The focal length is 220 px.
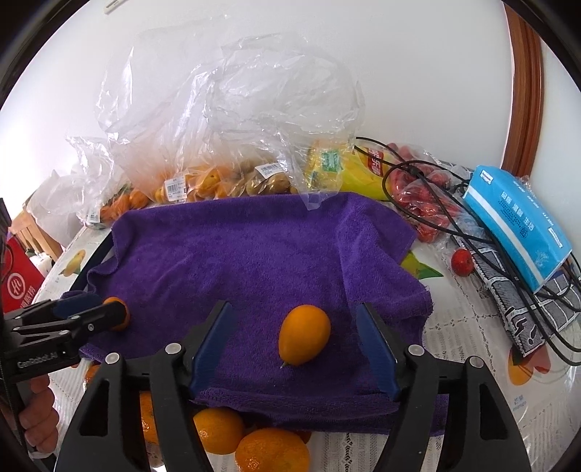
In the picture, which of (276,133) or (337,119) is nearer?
(337,119)

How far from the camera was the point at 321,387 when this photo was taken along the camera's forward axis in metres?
0.125

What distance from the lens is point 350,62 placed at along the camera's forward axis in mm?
260

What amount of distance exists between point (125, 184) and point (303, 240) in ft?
1.206

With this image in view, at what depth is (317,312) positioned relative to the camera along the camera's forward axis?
0.140 m

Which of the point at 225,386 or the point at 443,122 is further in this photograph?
the point at 443,122

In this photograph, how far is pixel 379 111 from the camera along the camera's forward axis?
31.3 centimetres

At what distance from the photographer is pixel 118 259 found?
224 millimetres

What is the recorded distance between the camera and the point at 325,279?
0.637 feet

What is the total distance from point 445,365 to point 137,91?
360mm

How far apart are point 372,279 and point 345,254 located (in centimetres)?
4.5

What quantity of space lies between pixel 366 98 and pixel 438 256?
0.281m

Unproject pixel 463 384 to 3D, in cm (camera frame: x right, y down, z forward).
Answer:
(6.1, 4.9, 5.2)

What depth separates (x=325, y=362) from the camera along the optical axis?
13.9 cm

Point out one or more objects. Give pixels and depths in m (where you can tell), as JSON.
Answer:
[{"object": "blue tissue pack", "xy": [516, 222]}, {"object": "yellow bag", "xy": [345, 171], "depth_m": 0.267}]

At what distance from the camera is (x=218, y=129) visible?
0.231 meters

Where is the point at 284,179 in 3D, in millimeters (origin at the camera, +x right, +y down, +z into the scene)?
(-14, -90, 282)
